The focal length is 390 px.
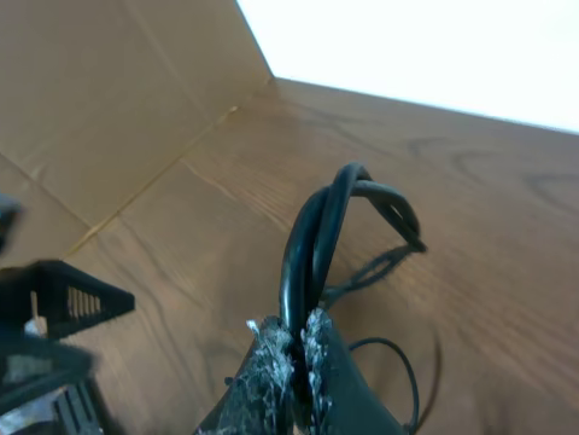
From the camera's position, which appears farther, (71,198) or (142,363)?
(71,198)

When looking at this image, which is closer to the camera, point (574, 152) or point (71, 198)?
point (574, 152)

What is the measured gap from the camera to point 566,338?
39.9 cm

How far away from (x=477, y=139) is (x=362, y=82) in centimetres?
28.9

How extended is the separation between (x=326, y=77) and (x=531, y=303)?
0.644m

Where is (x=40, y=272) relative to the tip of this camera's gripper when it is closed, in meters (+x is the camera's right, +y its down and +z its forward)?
(-0.198, 0.009, 0.214)

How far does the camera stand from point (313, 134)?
0.810 meters

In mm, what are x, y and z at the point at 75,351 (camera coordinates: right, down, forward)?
(-122, 76, 222)

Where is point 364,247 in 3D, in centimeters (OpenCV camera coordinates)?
(11.1, 4.3, 57.6)

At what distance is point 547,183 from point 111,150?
832mm

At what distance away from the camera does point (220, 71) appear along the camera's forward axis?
95.9 cm

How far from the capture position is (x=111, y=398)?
593 millimetres

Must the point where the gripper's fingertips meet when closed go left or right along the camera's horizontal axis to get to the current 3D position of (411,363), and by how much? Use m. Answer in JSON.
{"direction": "right", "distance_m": 0.140}

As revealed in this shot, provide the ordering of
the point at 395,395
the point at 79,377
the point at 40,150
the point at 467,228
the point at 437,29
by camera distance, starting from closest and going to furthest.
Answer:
the point at 79,377
the point at 395,395
the point at 467,228
the point at 437,29
the point at 40,150

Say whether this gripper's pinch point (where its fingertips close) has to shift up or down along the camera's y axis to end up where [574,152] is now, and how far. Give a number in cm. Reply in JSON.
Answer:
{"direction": "up", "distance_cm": 12.3}

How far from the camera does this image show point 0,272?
28.3 cm

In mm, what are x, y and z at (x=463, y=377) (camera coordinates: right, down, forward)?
(185, 170, 415)

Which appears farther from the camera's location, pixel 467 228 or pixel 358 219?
pixel 358 219

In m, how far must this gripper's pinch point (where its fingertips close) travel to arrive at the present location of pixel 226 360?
0.493

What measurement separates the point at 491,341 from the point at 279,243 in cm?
34.1

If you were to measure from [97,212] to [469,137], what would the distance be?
802mm

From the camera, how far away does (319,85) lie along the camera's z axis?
930 mm

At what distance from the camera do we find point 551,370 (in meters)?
0.387

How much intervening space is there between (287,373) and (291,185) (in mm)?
674

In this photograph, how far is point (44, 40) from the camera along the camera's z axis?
2.313 ft

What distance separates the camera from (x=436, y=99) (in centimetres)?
69.6

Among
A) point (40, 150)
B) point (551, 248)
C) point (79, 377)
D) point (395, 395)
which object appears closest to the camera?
point (79, 377)
